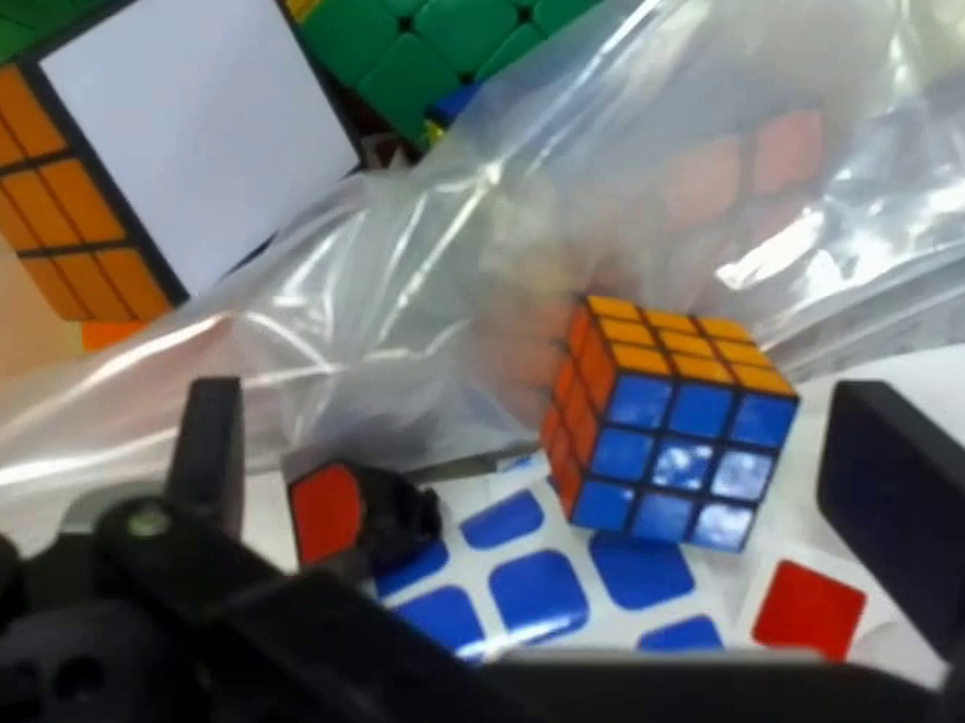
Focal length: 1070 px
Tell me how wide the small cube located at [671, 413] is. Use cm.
Around 3.7 cm across.
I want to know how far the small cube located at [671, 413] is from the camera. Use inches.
Approximately 6.5 in.
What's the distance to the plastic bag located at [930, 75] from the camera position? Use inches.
About 7.4 in from the camera.
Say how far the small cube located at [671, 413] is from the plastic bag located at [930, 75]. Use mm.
Roughly 80 mm.
